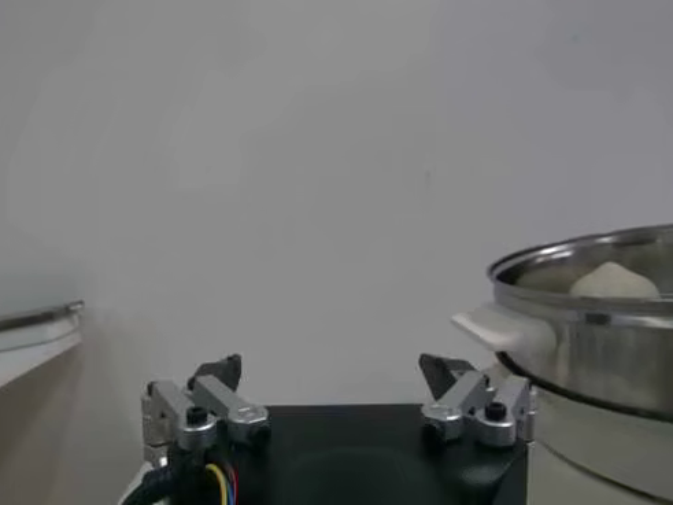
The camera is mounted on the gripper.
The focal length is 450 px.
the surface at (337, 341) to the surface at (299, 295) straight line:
8.6 cm
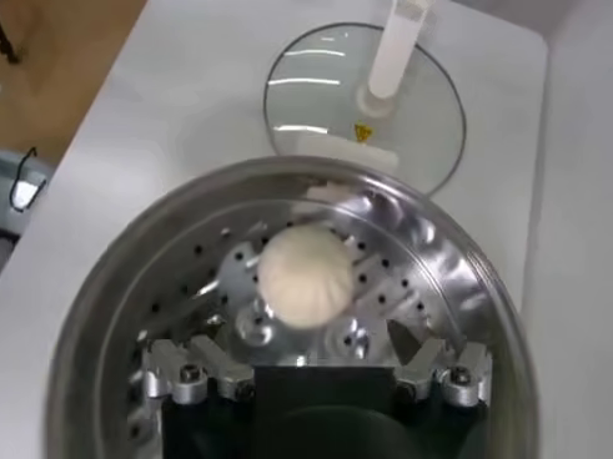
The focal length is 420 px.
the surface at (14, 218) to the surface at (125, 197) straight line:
67.4 cm
